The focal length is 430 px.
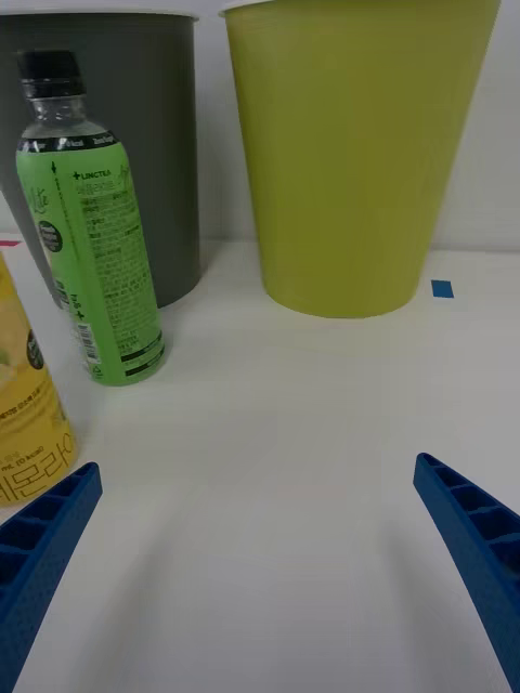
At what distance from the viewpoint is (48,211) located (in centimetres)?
24.1

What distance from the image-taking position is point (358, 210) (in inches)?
12.69

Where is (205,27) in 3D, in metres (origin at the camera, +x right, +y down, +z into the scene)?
(-0.054, -0.325, 0.427)

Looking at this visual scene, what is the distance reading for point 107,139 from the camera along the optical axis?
0.791ft

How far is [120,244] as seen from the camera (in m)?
0.262

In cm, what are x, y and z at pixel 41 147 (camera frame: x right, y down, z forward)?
(-11.7, -10.8, 22.7)

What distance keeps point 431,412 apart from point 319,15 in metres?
0.254

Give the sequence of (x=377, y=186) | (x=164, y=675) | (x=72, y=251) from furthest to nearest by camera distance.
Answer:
(x=377, y=186) → (x=72, y=251) → (x=164, y=675)

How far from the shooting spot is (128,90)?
0.298 meters

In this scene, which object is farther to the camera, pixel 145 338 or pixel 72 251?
pixel 145 338

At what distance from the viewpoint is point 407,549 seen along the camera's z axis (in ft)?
0.671

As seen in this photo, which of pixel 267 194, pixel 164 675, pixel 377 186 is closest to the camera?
pixel 164 675

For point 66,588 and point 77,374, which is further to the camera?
point 77,374

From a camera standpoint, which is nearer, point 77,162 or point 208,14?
point 77,162

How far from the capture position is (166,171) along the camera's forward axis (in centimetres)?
35.1

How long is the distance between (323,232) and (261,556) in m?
0.239

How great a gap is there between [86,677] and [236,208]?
1.541ft

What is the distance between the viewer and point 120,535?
0.216 meters

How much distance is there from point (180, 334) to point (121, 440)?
0.412 feet

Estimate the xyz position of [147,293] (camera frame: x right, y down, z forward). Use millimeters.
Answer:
(-77, -37, 296)

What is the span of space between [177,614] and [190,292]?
1.013 feet

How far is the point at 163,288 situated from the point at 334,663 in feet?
1.053

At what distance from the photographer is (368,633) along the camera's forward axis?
0.575 ft
